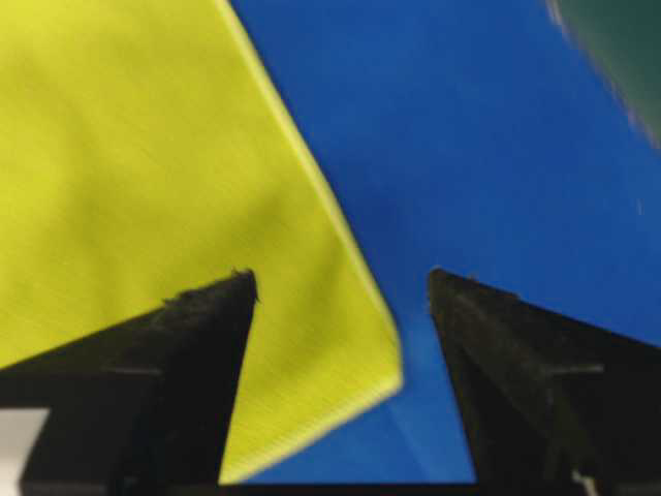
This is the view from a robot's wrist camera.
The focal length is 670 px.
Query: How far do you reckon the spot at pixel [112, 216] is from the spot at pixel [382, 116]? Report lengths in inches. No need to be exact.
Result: Approximately 5in.
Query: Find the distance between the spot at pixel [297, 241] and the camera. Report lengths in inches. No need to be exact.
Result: Close to 12in.
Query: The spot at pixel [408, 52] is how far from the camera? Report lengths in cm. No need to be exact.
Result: Roughly 32cm from the viewpoint.
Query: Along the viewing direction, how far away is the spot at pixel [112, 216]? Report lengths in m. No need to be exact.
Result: 0.30m, roughly.
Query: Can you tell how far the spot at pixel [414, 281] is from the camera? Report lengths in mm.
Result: Approximately 287mm.
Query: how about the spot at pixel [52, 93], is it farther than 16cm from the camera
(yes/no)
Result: Yes.
